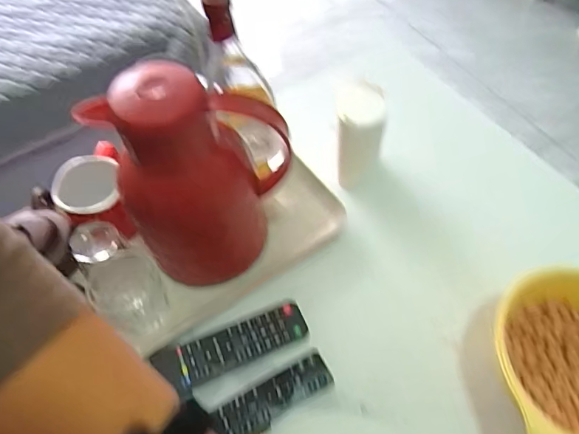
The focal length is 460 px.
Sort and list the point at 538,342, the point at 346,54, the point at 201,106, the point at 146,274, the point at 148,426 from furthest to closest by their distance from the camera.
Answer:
1. the point at 346,54
2. the point at 146,274
3. the point at 538,342
4. the point at 201,106
5. the point at 148,426

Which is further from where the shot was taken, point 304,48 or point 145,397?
point 304,48

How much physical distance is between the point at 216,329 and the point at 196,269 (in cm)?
7.1

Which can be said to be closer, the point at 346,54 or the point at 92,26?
the point at 92,26

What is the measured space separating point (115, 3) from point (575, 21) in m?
1.603

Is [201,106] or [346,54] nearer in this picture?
[201,106]

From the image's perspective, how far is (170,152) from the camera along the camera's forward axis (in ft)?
1.321

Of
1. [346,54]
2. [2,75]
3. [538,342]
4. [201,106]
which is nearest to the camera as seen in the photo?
[201,106]

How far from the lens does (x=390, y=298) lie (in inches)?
21.49

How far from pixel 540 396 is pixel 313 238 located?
0.295 meters

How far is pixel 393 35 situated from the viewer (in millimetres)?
1584

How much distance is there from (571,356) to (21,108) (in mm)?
926

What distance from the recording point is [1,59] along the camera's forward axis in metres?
0.907

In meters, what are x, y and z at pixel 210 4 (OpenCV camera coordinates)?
(-0.071, -0.191, 0.415)

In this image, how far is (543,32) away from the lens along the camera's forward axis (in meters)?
1.730

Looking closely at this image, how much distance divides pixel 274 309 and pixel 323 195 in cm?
16.8

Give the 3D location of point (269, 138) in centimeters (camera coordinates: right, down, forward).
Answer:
(-2.6, -10.5, 61.1)

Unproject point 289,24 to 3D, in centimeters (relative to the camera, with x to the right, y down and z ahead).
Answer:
(0.0, -67.1, 159.5)

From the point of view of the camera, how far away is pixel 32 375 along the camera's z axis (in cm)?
20.3

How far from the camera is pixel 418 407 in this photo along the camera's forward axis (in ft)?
1.560

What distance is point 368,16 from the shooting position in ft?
5.295

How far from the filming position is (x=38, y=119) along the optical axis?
849mm

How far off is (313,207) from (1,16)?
2.745 ft
